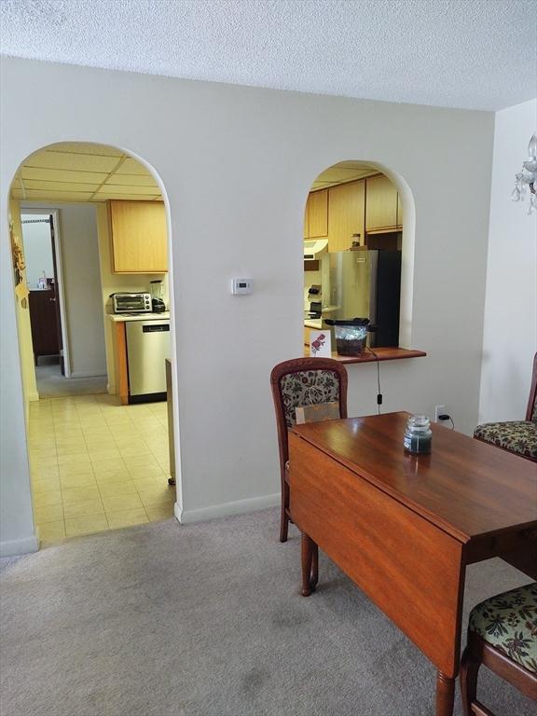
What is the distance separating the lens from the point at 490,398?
3814 millimetres

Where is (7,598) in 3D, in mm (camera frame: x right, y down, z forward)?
(-1182, 1089, 2445)

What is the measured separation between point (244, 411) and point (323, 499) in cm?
117

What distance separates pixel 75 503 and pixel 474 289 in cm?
303

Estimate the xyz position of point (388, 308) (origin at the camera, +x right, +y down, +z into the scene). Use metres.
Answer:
(0.87, -0.36, 3.90)

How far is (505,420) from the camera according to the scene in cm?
371

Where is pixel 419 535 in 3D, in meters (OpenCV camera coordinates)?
(0.44, 0.52, 1.57)

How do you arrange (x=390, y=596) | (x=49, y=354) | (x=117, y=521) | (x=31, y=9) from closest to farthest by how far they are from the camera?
(x=390, y=596) → (x=31, y=9) → (x=117, y=521) → (x=49, y=354)

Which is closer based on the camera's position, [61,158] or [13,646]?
[13,646]

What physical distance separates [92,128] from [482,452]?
92.2 inches

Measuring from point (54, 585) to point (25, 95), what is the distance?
7.59ft

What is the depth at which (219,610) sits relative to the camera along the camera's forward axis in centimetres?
233

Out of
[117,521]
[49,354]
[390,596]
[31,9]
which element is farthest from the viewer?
[49,354]

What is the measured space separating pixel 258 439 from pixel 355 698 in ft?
5.28

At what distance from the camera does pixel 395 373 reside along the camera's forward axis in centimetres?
364

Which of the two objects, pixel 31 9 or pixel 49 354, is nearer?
pixel 31 9

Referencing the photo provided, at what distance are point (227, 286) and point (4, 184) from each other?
1211 mm

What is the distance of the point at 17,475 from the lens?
2.78 metres

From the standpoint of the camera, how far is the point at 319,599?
2.38 metres

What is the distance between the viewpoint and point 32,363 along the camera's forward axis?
6.11 metres

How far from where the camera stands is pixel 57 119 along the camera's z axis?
2.61 m

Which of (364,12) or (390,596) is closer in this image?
(390,596)

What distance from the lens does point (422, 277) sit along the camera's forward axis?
3.58 m
